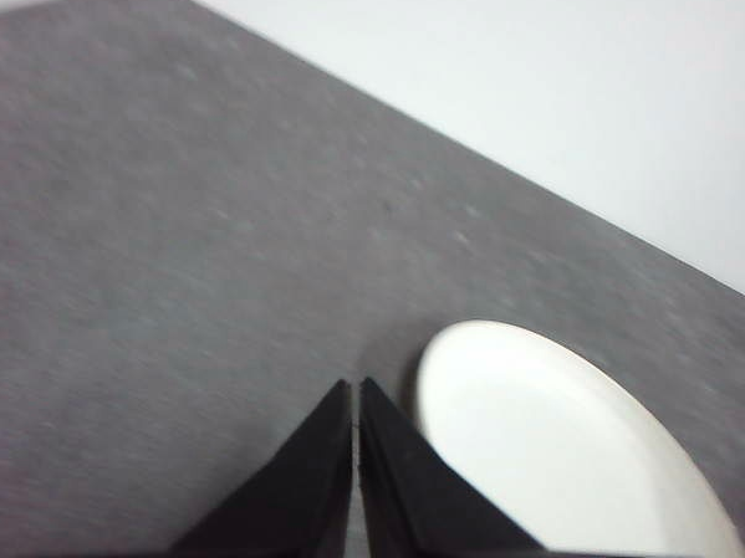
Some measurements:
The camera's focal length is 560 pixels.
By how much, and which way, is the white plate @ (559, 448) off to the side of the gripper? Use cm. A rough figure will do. 12 to the right
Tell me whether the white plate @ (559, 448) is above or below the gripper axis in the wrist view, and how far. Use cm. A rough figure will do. 15 down
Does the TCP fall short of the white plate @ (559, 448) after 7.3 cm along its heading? yes
